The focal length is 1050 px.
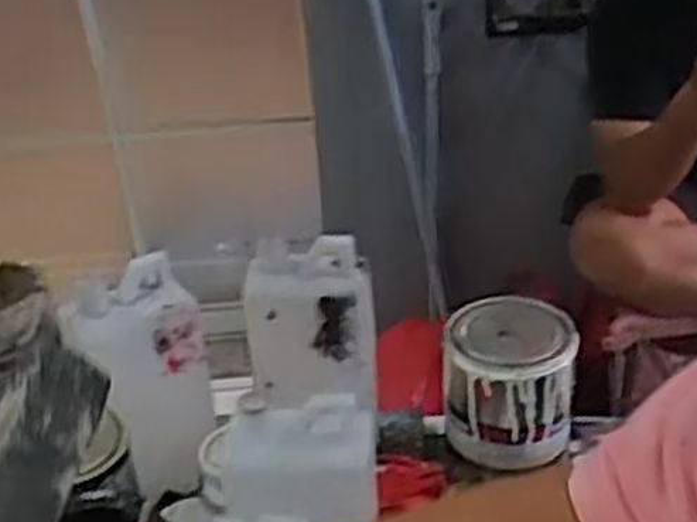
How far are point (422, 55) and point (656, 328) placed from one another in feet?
2.132

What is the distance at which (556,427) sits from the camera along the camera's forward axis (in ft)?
2.845

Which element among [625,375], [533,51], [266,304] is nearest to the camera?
[266,304]

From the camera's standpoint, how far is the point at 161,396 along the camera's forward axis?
2.787 feet

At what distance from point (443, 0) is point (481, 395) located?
1206mm

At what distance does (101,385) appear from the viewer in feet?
1.459

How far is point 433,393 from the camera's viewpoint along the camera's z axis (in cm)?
193.8

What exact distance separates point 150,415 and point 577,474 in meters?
0.529

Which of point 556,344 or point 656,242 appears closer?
point 556,344

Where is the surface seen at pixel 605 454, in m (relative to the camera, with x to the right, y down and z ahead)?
(0.095, 0.072, 0.383)

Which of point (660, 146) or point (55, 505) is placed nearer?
point (55, 505)

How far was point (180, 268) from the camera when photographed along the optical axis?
8.402 ft

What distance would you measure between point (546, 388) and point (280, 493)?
27.9 centimetres

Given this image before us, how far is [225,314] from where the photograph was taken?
240.5 cm

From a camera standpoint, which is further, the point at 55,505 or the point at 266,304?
the point at 266,304

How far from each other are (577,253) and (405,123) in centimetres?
51.9

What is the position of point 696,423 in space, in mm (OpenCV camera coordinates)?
(122, 57, 361)

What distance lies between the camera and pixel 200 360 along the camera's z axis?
0.858 metres

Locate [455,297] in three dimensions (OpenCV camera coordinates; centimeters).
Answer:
(25.9, 8.9, 252.4)

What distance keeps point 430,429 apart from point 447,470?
0.332 feet

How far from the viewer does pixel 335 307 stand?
83.0 centimetres

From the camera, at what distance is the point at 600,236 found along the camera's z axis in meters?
1.570

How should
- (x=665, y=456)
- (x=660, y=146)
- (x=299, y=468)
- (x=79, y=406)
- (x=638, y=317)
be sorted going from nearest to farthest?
(x=665, y=456)
(x=79, y=406)
(x=299, y=468)
(x=660, y=146)
(x=638, y=317)
